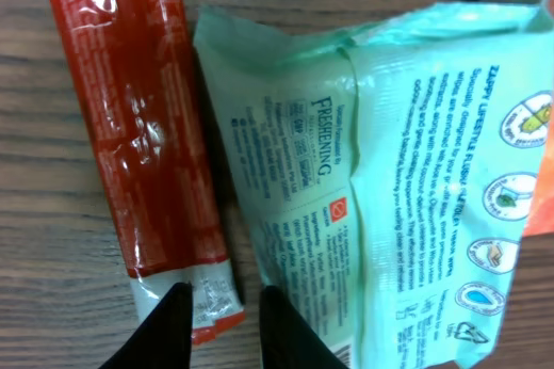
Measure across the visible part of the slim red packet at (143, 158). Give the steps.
Actual size ≈ 2.7 cm
Opposite edges: (100, 171), (203, 142)
Apparent size = sqrt((203 - 100)^2 + (171 - 142)^2) = 107 px
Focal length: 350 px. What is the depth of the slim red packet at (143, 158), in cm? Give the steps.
Depth = focal length * actual size / apparent size = 350 * 2.7 / 107 = 8.8 cm
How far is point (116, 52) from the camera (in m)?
0.081
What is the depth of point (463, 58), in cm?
7.5
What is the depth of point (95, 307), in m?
0.111
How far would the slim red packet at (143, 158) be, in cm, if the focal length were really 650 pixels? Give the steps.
Depth = focal length * actual size / apparent size = 650 * 2.7 / 107 = 16.4 cm
